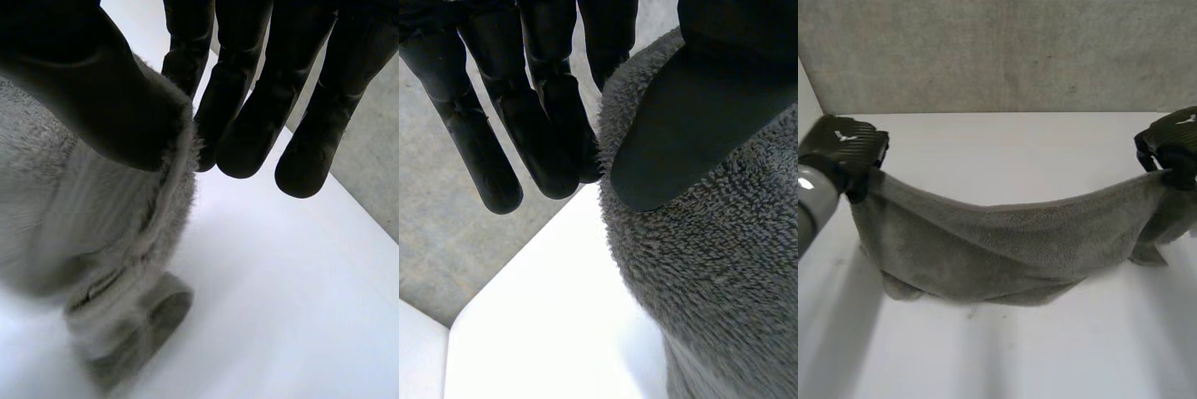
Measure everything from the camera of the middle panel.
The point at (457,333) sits 64 centimetres from the camera.
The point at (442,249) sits 67 centimetres from the camera.
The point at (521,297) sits 57 centimetres from the camera.
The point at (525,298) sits 56 centimetres from the camera.
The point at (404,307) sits 63 centimetres from the camera.
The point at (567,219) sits 67 centimetres from the camera.
